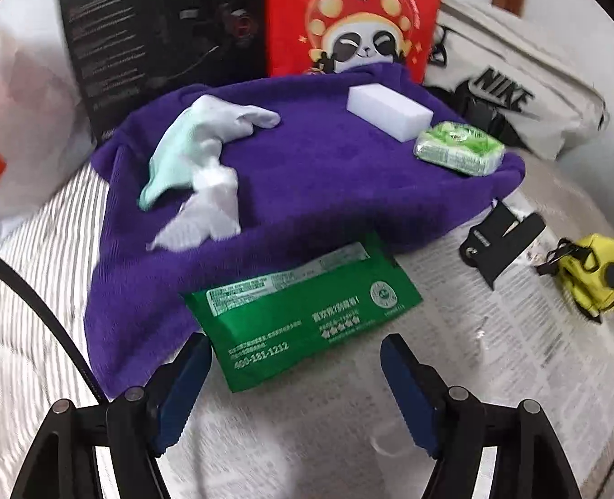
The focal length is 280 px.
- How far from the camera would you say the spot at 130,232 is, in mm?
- 138 mm
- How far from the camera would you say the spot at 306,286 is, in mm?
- 147 mm
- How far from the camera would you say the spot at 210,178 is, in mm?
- 169 mm
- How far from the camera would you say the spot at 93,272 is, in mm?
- 111 mm
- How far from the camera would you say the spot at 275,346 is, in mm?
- 129 mm
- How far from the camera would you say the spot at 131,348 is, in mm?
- 116 mm
